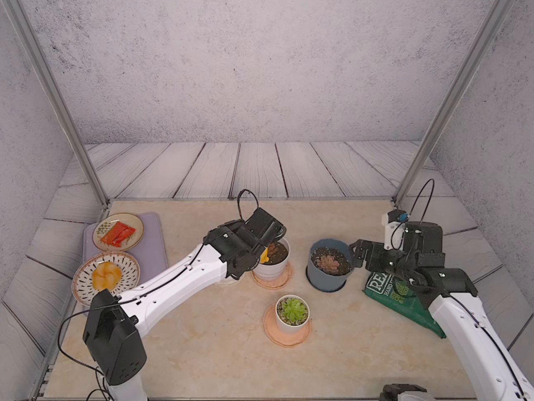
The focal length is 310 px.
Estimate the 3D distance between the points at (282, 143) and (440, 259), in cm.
64.1
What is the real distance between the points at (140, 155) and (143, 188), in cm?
15.4
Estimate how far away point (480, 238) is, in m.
0.868
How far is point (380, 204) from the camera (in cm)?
123.1
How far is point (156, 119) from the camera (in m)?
1.013
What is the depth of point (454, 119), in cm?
96.0
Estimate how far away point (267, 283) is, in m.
0.986
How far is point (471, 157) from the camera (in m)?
0.890
